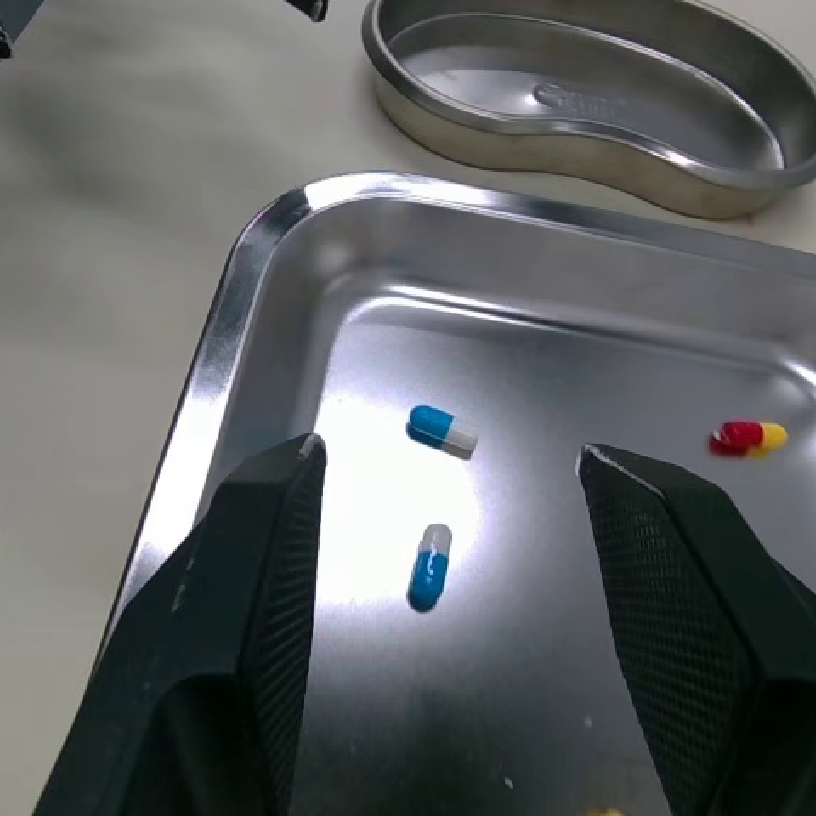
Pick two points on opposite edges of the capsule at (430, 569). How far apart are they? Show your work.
Actual span ≈ 2.2 cm
Endpoints: (420, 611), (442, 524)
Apparent span = sqrt((442 - 420)^2 + (611 - 524)^2) = 90 px
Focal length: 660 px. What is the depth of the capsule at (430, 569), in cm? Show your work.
Depth = focal length * actual span / apparent span = 660 * 2.2 / 90 = 16.1 cm
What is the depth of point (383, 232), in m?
0.195
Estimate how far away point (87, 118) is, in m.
0.223
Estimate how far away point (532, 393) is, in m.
0.195
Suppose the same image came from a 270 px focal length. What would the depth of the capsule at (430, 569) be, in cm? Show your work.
Depth = focal length * actual span / apparent span = 270 * 2.2 / 90 = 6.6 cm
